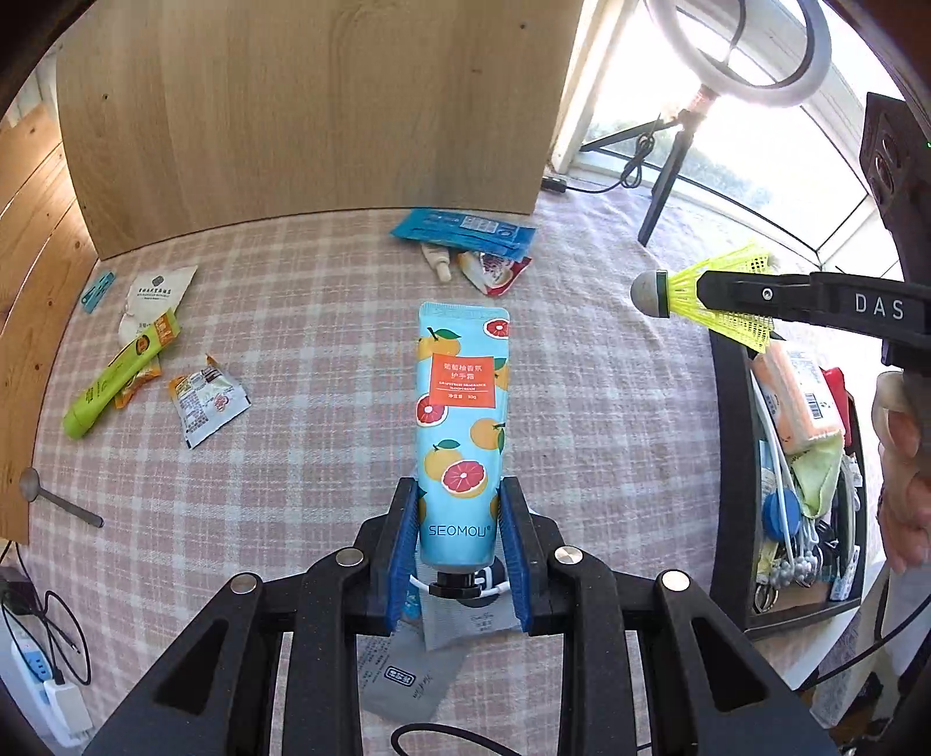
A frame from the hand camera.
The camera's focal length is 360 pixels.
(1) How far off is the blue hand cream tube at column 464, row 368 from the green tube at column 160, row 334? Use a full sentence.
Solution: The segment joining the green tube at column 160, row 334 and the blue hand cream tube at column 464, row 368 has a length of 0.295 meters.
(2) Who is nearer to the camera, the blue hand cream tube at column 464, row 368 or the blue packet at column 505, row 240? Use a full sentence.
Solution: Looking at the blue hand cream tube at column 464, row 368 and the blue packet at column 505, row 240, the camera sits closer to the blue hand cream tube.
(3) Estimate the blue hand cream tube at column 464, row 368's real width, not how big it looks in the image. Use a full sentence.
Solution: The breadth of the blue hand cream tube at column 464, row 368 is about 0.028 meters.
(4) What's the distance to the green tube at column 160, row 334 from the camera position? Use a full sentence.
Solution: Relative to the camera, the green tube at column 160, row 334 sits at a depth of 0.235 meters.
